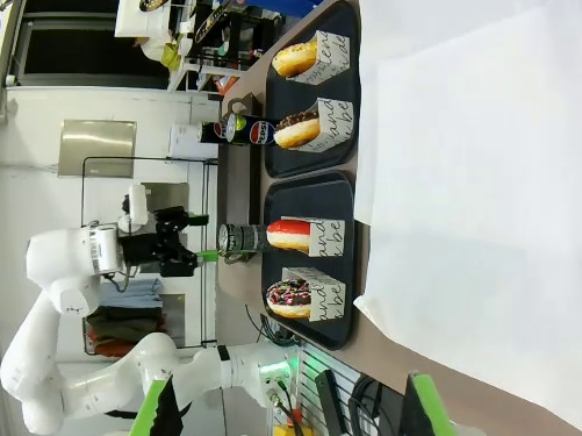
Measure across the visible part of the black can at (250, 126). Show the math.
Real span ~ 5.1 cm
Edges: (249, 144), (252, 116)
Apparent span = sqrt((252 - 249)**2 + (144 - 116)**2) = 28 px
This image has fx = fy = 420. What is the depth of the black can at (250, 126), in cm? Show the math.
Depth = focal length * real span / apparent span = 420 * 5.1 / 28 = 76.5 cm
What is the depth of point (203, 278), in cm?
449.4
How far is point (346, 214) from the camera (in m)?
0.586
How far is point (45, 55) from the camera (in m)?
3.533
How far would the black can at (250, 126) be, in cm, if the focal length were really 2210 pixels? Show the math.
Depth = focal length * real span / apparent span = 2210 * 5.1 / 28 = 402.5 cm
